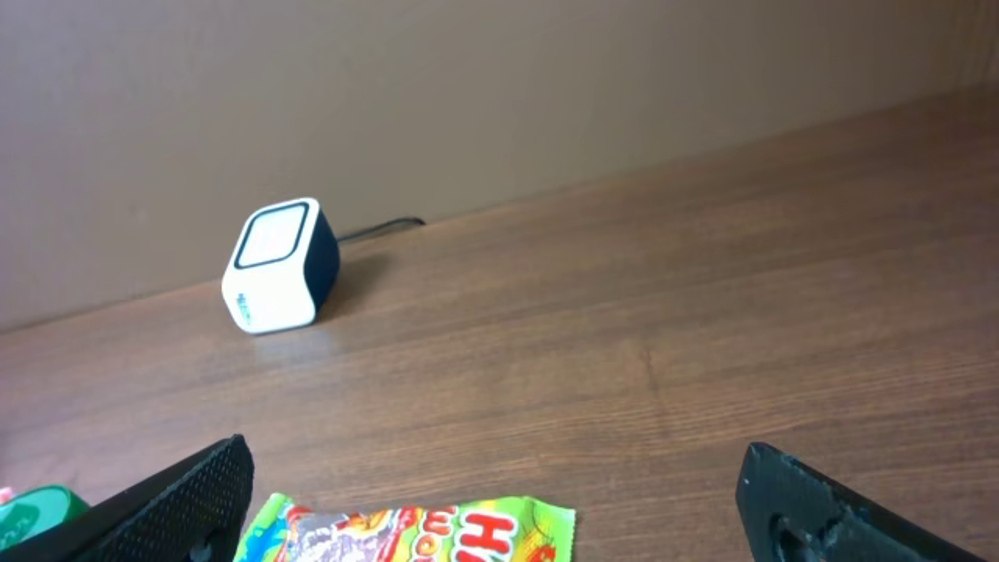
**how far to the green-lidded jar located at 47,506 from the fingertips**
27 cm

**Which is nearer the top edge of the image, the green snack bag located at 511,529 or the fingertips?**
the fingertips

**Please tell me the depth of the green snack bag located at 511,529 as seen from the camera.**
24 cm

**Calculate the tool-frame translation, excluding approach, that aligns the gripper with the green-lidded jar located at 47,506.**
left 21 cm, down 13 cm

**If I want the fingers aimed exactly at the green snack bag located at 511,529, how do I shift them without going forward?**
right 1 cm, down 13 cm

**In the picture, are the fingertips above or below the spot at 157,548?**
above

